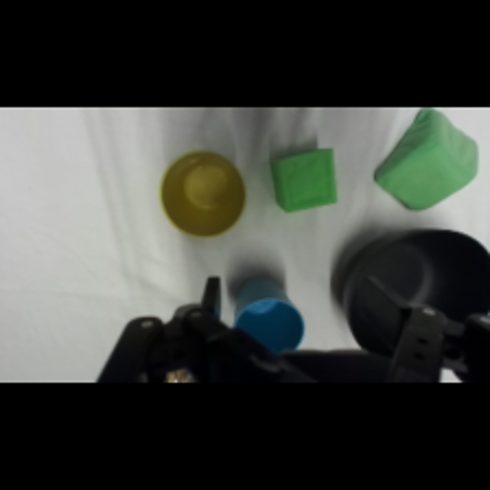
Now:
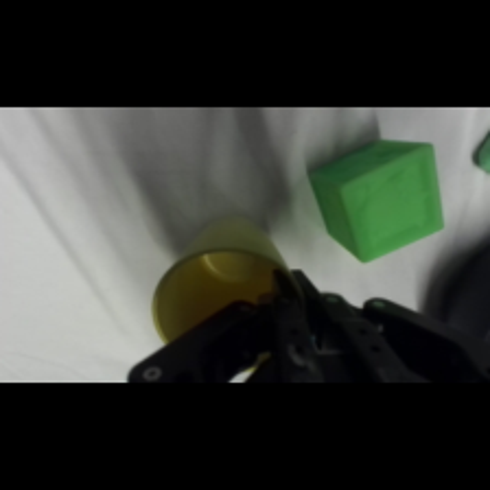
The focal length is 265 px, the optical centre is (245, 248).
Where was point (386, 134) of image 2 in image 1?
[320, 146]
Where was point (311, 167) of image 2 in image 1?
[272, 156]
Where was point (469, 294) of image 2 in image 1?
[359, 262]
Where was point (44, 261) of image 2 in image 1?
[91, 173]
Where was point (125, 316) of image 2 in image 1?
[130, 226]
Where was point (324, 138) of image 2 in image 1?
[283, 140]
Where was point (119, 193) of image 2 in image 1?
[151, 141]
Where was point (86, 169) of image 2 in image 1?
[136, 121]
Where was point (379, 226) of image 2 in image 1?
[299, 191]
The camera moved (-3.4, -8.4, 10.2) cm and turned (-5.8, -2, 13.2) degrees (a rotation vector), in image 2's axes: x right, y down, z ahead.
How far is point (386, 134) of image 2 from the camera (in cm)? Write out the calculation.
Same point in image 1: (320, 146)
Lens distortion: small
Without the rotation = (320, 146) rotated by (5.8, 2, -13.2) degrees = (304, 96)
Disparity in x = 304 - 386 = -82 px
Pixels from centre = 304 - 245 = 59 px
Depth = (focal length · move right - pixels from centre · move ahead) / disparity = (265 · (-3.4) - 59 · 10.2) / (-82) = (-901 - 601.8) / (-82) = -1502.8 / (-82) = 18.3 cm
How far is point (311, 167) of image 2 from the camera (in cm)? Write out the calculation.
Same point in image 1: (272, 156)
Lens distortion: small
Without the rotation = (272, 156) rotated by (5.8, 2, -13.2) degrees = (257, 120)
Disparity in x = 257 - 311 = -54 px
Pixels from centre = 257 - 245 = 12 px
Depth = (focal length · move right - pixels from centre · move ahead) / disparity = (265 · (-3.4) - 12 · 10.2) / (-54) = (-901 - 122.4) / (-54) = -1023.4 / (-54) = 19.0 cm
